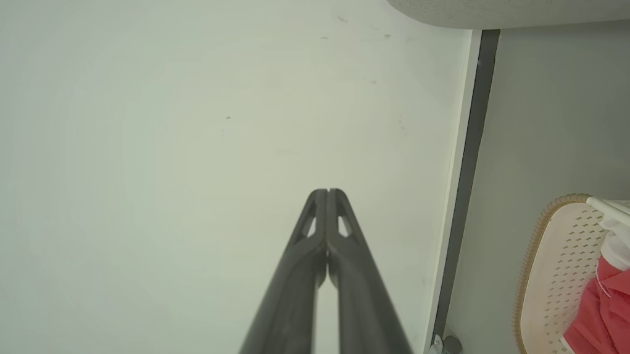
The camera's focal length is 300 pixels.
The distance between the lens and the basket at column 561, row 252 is 35.9 centimeters.
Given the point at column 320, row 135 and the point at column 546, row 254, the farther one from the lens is the point at column 320, row 135.
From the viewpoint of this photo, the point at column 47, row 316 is 76.0 centimeters away.
